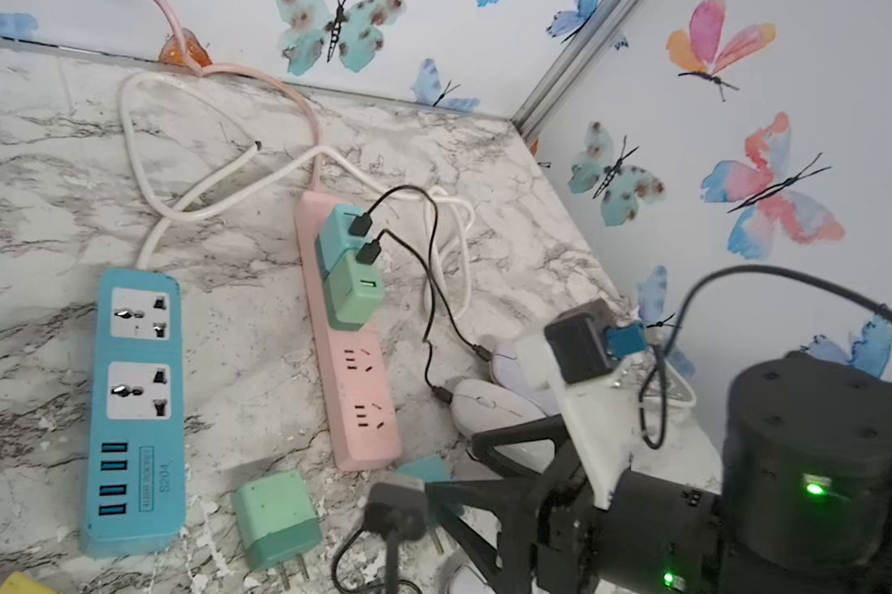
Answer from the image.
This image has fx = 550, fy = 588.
Planning a pinch grasp on the teal charger block located at column 276, row 515: how wide is it? (Unit: cm) Round it.

4 centimetres

How long is the blue power strip located at column 135, row 488, as best you can tell? (Unit: cm) Round it.

16 centimetres

I need to know which of the teal charger block located at column 276, row 515 and the pink power strip located at column 367, row 444 is farther from the camera.

The pink power strip

Depth estimate for the blue power strip located at column 135, row 488, please. (Unit: cm) Round it.

29 centimetres

